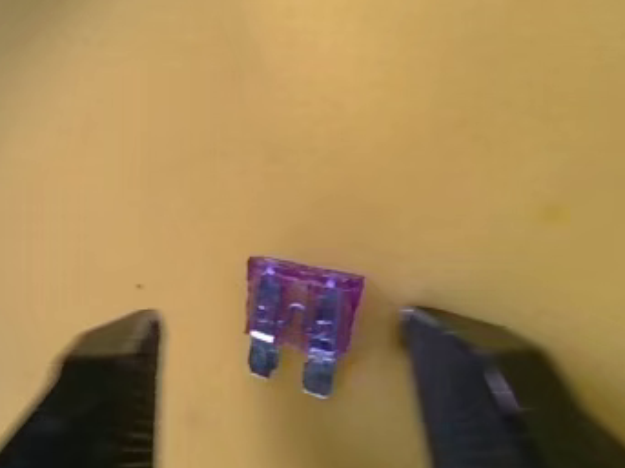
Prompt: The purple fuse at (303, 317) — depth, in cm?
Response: Around 10.3 centimetres

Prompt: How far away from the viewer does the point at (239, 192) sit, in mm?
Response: Around 119 millimetres

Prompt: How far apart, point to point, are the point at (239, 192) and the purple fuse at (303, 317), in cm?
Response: Around 2.7 centimetres

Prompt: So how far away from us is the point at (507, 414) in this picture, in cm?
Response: Around 6.9 centimetres

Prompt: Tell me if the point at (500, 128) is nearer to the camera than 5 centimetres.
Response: No

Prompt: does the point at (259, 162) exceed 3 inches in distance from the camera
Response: Yes

